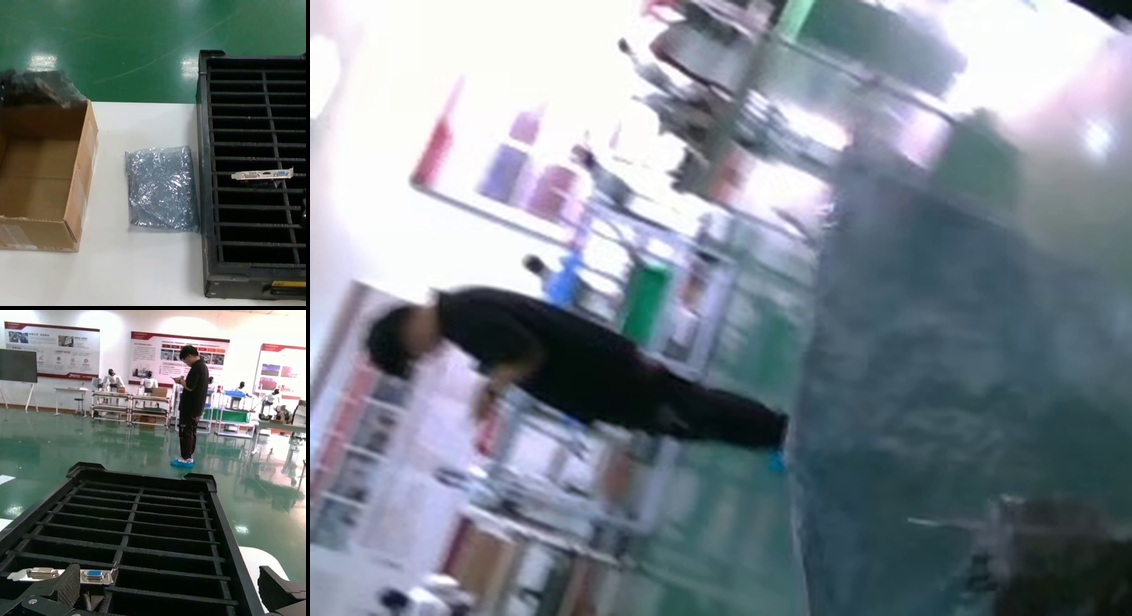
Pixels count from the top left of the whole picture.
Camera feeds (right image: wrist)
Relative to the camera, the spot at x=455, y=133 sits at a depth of 7.94 meters.
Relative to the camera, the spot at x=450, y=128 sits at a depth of 7.94 meters.
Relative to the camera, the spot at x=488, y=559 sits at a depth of 6.30 meters.
